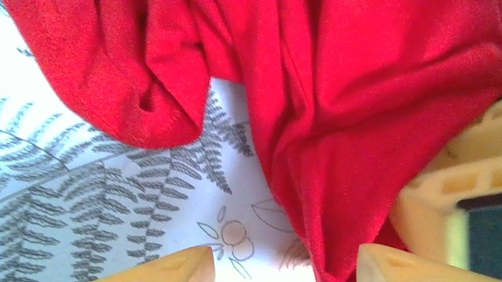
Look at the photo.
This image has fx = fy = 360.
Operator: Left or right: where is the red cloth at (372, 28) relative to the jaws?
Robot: It's right for the red cloth.
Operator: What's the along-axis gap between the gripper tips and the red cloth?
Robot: Estimated 7.2 centimetres.
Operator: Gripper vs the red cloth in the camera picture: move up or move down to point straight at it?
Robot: Up, toward the red cloth.
